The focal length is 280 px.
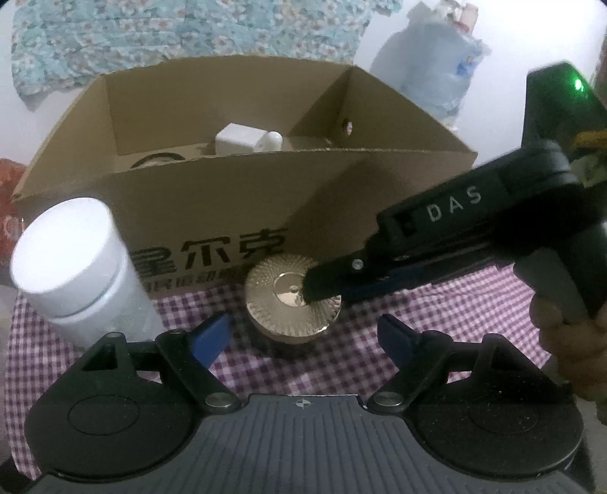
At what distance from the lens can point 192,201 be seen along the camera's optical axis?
131mm

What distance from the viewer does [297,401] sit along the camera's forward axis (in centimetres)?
6.2

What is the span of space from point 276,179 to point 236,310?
9.6 cm

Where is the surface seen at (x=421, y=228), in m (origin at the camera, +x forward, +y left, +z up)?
(0.092, -0.040, 0.007)

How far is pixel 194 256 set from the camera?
16.2 cm

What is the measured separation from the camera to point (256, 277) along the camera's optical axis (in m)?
0.161

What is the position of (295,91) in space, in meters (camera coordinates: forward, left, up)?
(0.309, 0.010, 0.190)

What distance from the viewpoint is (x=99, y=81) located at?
19.1 centimetres

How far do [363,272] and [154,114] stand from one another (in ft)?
0.934

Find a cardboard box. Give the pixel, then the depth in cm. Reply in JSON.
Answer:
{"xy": [235, 197], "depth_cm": 14.0}

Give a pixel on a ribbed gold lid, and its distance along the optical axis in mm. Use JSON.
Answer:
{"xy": [292, 300], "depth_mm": 150}

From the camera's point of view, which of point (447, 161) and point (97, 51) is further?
point (97, 51)

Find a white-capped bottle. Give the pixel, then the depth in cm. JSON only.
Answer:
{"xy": [81, 266], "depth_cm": 7.8}

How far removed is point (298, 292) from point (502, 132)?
1.953 metres

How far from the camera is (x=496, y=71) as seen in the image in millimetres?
1020

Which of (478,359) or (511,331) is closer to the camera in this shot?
(478,359)

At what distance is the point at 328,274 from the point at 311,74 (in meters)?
0.274

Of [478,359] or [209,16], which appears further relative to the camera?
[209,16]

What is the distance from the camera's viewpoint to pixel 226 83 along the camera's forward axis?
0.885 ft

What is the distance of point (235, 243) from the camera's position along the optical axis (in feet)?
0.551
